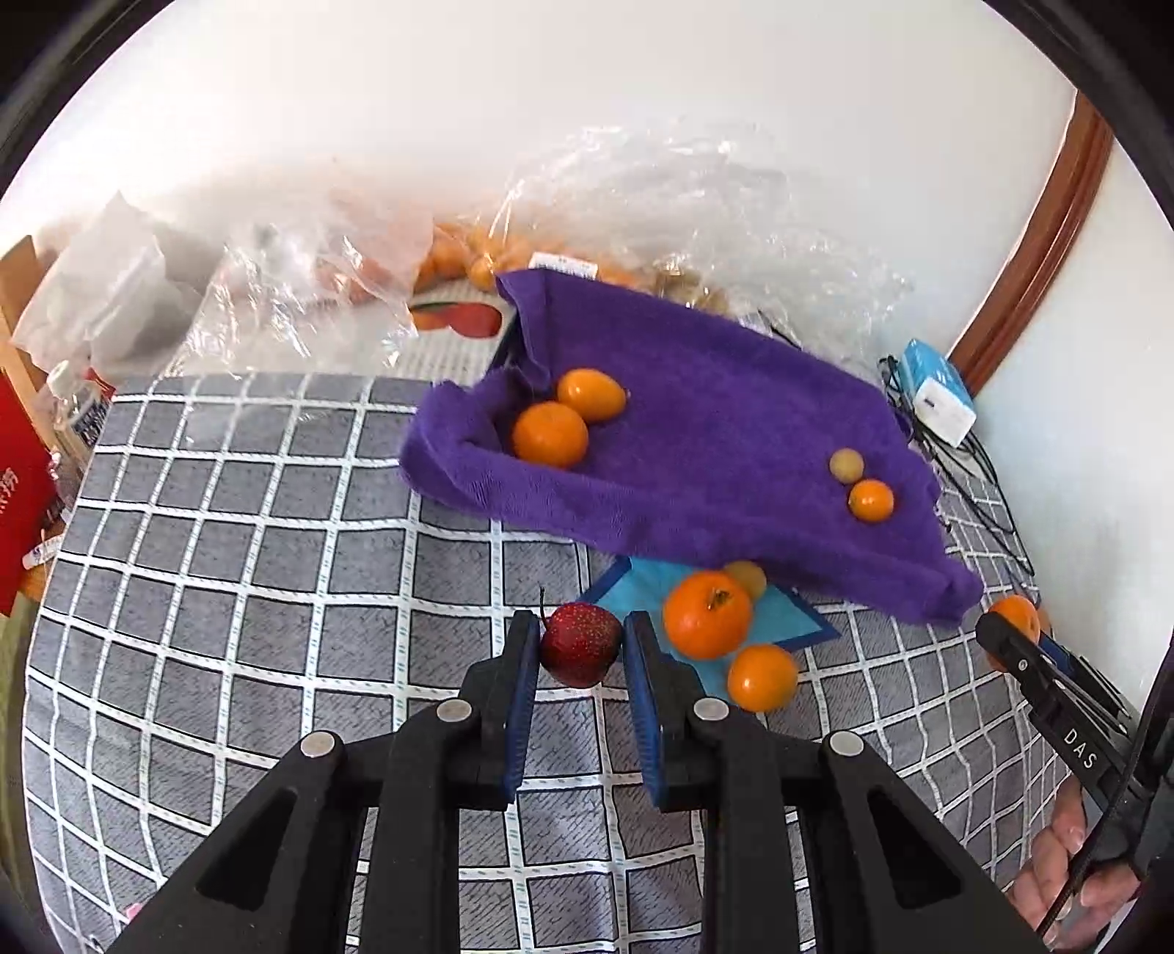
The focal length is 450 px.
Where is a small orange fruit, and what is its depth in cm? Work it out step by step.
Location: (548, 432)
Edges: (514, 426), (588, 441)
Size in pixels = √((588 - 514)² + (441 - 426)²) = 76 px
Physical size ≈ 3.9 cm
Depth = focal length · physical size / size in pixels = 450 · 3.9 / 76 = 23.1 cm
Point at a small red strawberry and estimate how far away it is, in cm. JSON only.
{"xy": [580, 641], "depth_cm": 10.9}
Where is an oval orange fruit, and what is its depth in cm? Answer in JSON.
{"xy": [706, 614], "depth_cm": 18.5}
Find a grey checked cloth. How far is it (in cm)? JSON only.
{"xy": [254, 584], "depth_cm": 17.1}
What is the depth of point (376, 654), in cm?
16.8
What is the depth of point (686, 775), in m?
0.06
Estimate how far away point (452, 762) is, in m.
0.06
